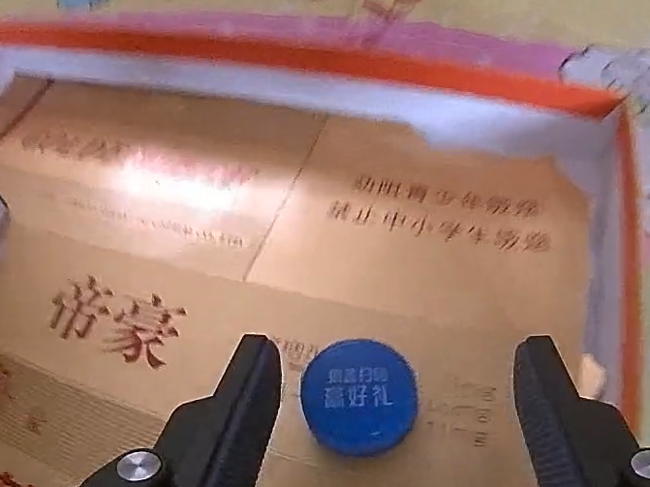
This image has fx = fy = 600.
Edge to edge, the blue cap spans 2.9 centimetres.
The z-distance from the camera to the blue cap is 14.2 centimetres.
